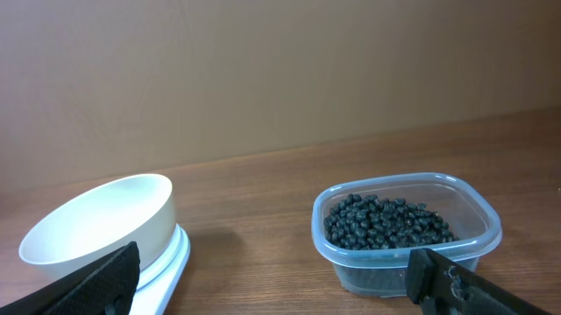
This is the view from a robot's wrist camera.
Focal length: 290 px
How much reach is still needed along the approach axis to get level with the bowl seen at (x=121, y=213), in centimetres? about 26.2 cm
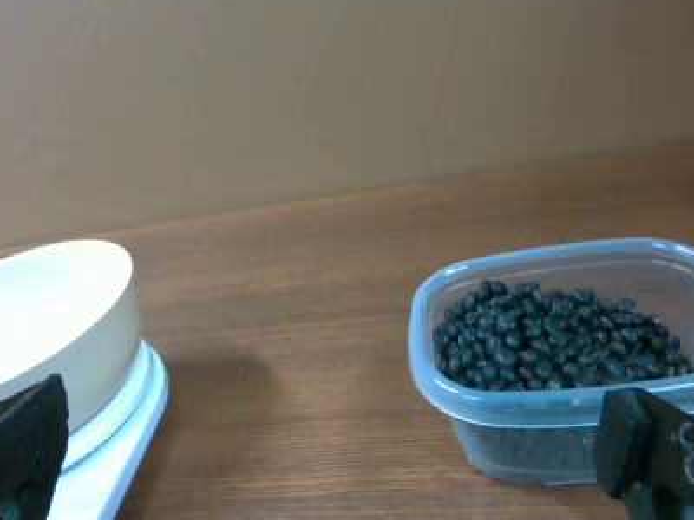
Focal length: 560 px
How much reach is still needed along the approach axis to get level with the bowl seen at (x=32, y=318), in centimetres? about 26.2 cm
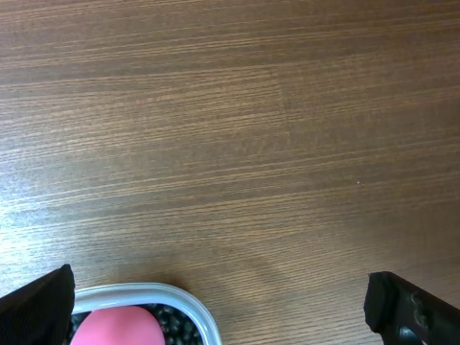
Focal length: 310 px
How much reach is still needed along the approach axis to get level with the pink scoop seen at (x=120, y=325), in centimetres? about 7.0 cm
